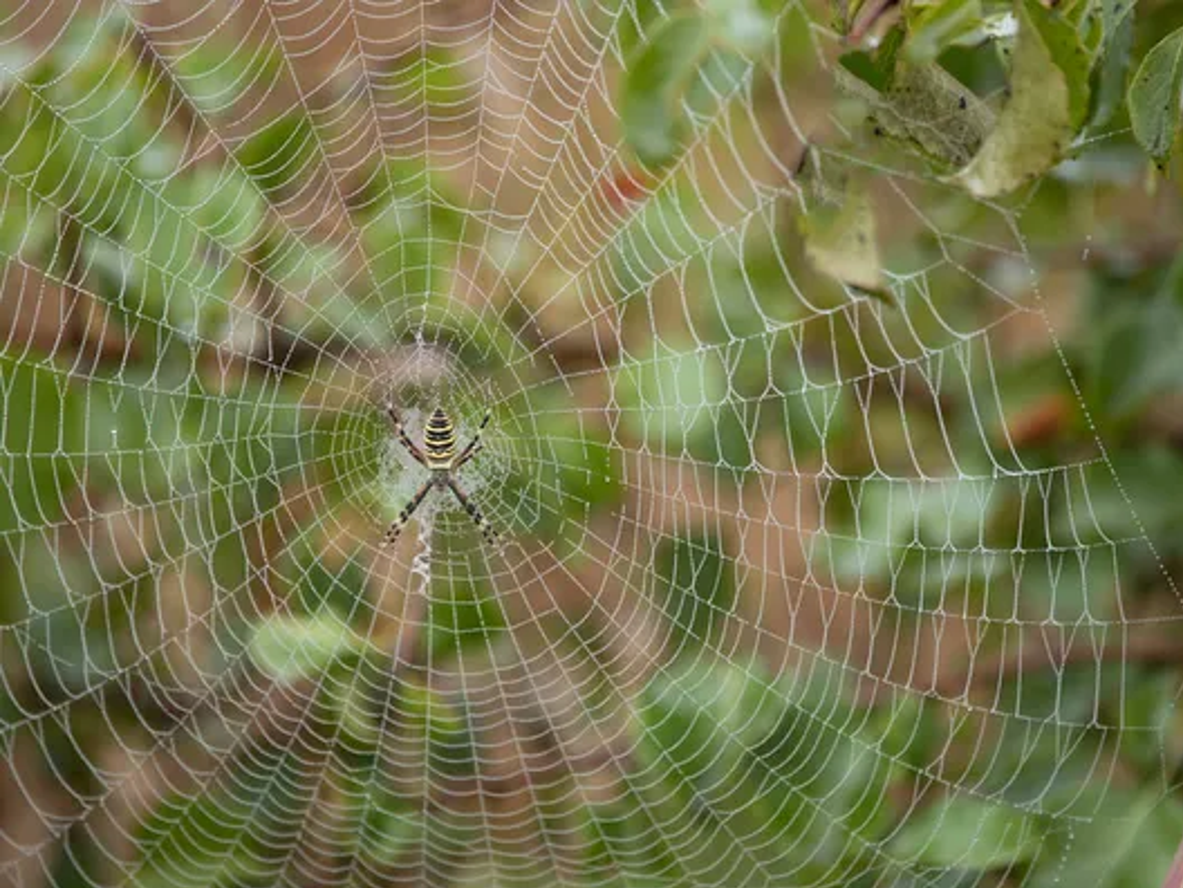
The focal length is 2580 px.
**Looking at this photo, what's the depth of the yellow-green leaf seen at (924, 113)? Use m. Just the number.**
0.630

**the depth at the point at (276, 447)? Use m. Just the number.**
1.049

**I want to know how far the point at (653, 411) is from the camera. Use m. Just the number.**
0.968

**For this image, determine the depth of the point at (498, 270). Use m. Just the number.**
1.011

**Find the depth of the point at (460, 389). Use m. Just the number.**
1.110

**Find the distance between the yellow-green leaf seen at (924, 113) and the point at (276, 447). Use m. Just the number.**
0.481

